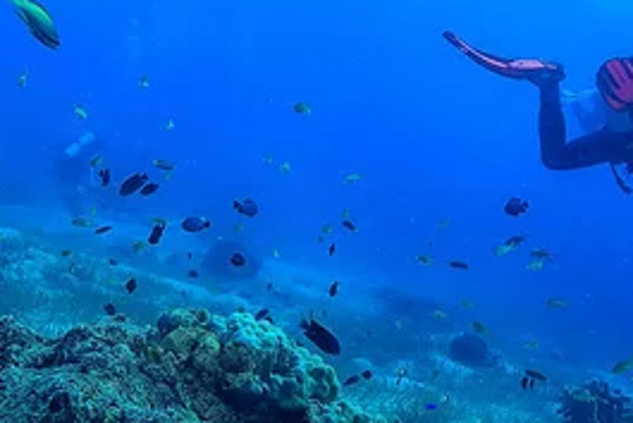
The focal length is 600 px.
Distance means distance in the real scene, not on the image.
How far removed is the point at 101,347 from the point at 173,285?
1661cm

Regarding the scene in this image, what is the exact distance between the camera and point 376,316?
2438 cm

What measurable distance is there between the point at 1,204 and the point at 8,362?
3349 centimetres

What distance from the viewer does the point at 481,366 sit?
20.0 meters

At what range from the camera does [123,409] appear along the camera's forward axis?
3730 millimetres

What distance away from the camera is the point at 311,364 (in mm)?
5944

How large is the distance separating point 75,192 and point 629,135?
32102 millimetres

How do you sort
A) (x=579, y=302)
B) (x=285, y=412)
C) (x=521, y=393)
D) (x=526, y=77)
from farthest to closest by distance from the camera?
(x=579, y=302) → (x=521, y=393) → (x=526, y=77) → (x=285, y=412)

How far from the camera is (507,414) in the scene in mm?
15422

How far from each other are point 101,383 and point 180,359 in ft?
4.59

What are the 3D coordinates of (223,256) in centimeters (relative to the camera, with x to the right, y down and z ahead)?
(-411, 216, 2675)

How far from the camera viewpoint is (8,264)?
59.0 feet

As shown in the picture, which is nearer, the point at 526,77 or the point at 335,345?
the point at 335,345

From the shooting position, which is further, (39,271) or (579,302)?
(579,302)

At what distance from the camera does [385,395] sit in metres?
14.3

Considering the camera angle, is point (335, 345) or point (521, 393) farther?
point (521, 393)

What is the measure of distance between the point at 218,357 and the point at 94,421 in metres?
2.01

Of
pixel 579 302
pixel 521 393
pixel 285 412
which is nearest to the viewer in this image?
pixel 285 412

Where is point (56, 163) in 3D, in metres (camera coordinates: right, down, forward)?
(-16.91, -2.88, 40.02)

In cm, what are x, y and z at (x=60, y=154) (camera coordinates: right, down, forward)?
(-1631, -344, 3939)

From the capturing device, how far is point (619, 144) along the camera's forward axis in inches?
449

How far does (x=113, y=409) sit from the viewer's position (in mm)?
3646

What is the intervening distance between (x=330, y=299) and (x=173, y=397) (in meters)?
21.9
